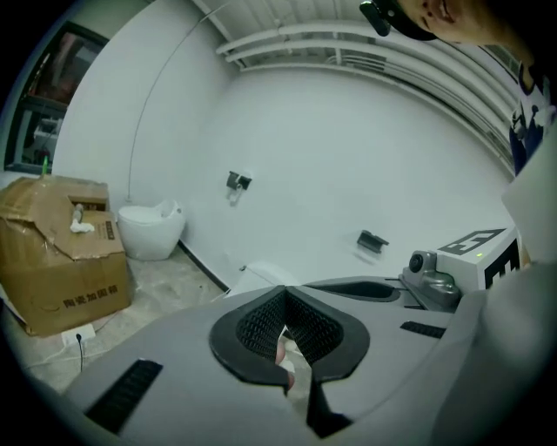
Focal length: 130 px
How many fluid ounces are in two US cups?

Two US cups hold 16 US fluid ounces.

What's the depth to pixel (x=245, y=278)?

728 mm

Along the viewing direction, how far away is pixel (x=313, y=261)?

901 mm

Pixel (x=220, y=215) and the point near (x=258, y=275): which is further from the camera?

pixel (x=220, y=215)

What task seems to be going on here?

Possibly something in a bathroom, but it's unclear.

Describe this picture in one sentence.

A wide fisheye view over a grey gripper with black textured pads shows a white-walled room with a white toilet, a worn cardboard box, dark fixtures on the wall and part of a person at the upper right.

